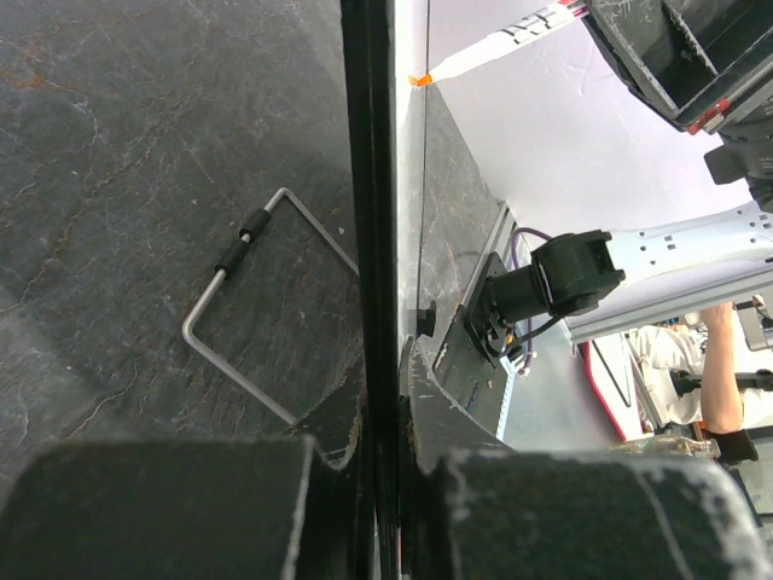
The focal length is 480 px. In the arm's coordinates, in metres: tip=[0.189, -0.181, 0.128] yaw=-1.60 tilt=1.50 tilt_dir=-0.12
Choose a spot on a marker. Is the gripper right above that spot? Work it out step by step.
Marker: pixel (460, 63)
Going straight down, the gripper lands at: (172, 432)
Gap right in the picture ~ 0.004 m
Gap up in the picture ~ 0.127 m
Picture right, in the arm's axes = (cos(yaw), sin(yaw)) = (cos(-1.60), sin(-1.60)) = (-0.029, -1.000)
Picture up, in the arm's axes = (-sin(yaw), cos(yaw)) = (1.000, -0.029)
Move = gap right * picture right + gap up * picture up = 0.004 * (-0.029, -1.000) + 0.127 * (1.000, -0.029) = (0.127, -0.008) m
Goal = tip + move = (0.189, -0.181) + (0.127, -0.008) = (0.316, -0.189) m
Length of the move = sqrt(0.127**2 + (-0.008)**2) = 0.127 m
Lined up (within 0.02 m)? 0.127 >= 0.02, so no
